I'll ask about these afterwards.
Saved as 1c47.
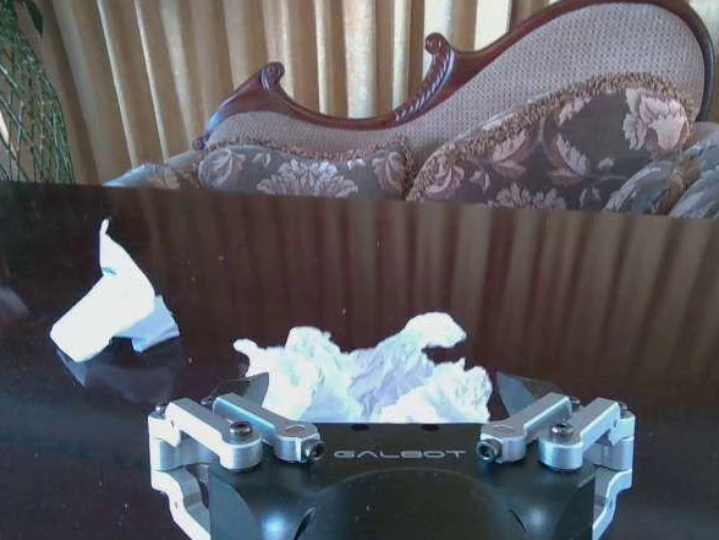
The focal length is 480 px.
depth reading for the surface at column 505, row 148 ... 52.3 in
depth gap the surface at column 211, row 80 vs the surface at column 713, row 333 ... 78.9 in
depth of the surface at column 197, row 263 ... 15.4 in
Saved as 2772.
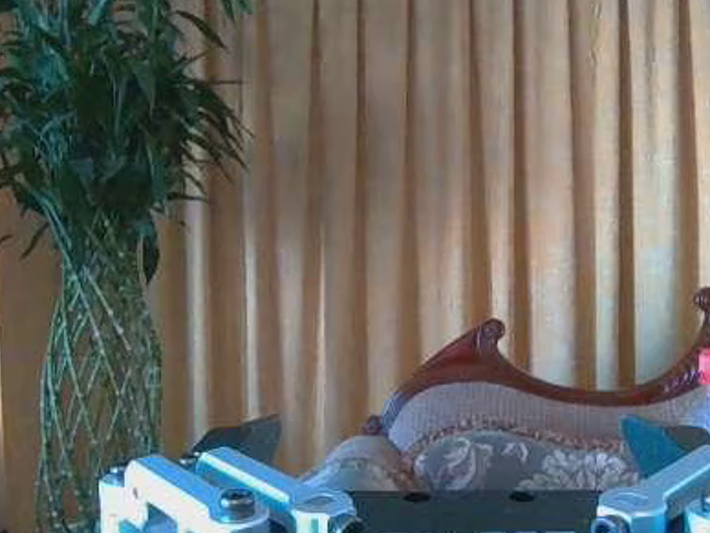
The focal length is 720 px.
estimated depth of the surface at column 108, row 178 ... 72.9 in
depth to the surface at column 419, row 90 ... 96.6 in
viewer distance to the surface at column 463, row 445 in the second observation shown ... 63.7 in
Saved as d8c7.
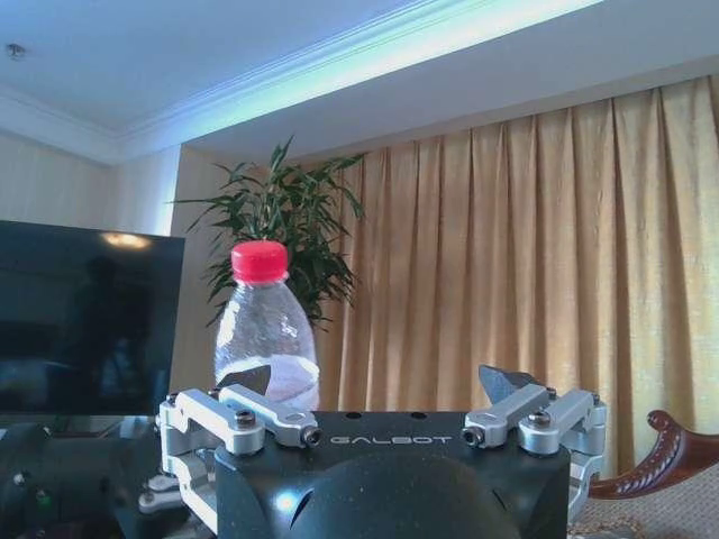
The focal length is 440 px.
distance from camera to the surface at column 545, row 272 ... 84.7 in
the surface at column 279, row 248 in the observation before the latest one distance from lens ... 101.0 in
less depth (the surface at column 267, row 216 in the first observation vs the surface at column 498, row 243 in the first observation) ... The surface at column 498, row 243 in the first observation
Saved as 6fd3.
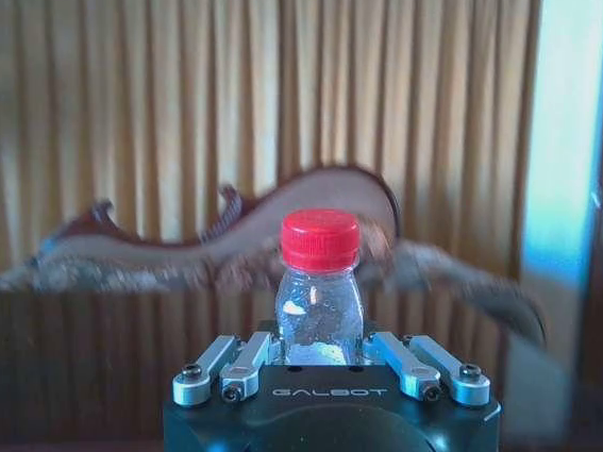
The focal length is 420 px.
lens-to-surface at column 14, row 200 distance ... 92.7 in
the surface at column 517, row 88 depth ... 99.4 in
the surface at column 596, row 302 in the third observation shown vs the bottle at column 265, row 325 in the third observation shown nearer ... The bottle at column 265, row 325 in the third observation shown
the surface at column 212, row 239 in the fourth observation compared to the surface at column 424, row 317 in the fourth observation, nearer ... The surface at column 424, row 317 in the fourth observation
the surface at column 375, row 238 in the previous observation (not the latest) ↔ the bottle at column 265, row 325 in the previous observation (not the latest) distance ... 98.3 in
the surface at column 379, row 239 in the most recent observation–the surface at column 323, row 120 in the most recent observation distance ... 41.2 in
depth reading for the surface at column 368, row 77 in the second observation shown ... 97.9 in
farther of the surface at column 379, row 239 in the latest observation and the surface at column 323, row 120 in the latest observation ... The surface at column 323, row 120 in the latest observation
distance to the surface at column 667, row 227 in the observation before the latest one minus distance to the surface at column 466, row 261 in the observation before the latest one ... -19.9 in
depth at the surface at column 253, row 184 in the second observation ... 101.3 in
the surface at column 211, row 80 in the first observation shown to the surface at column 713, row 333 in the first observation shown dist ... 94.8 in
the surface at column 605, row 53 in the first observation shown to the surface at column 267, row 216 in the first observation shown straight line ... 51.5 in
